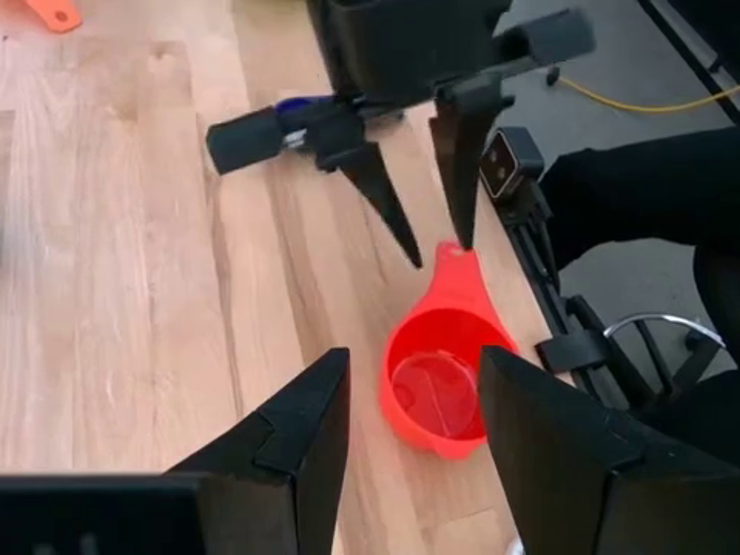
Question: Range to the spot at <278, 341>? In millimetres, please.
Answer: 336 millimetres

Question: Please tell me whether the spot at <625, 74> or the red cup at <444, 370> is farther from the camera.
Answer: the spot at <625, 74>

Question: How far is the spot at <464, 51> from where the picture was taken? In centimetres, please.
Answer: 17.3 centimetres

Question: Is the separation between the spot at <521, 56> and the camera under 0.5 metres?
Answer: yes

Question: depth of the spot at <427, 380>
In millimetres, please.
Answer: 324 millimetres

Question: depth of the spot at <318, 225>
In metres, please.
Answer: 0.388 metres

